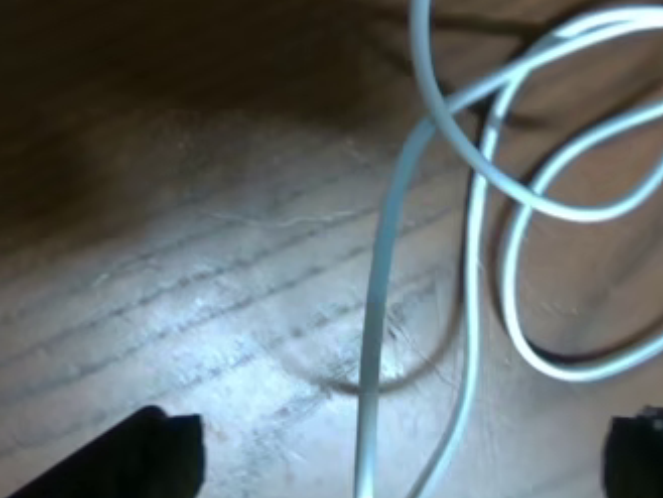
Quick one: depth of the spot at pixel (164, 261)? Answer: 136 millimeters
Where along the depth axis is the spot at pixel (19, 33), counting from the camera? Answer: 117 millimeters
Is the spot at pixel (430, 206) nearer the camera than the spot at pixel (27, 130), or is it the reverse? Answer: The spot at pixel (27, 130)
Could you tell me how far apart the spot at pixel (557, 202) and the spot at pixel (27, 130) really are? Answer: 106 millimeters
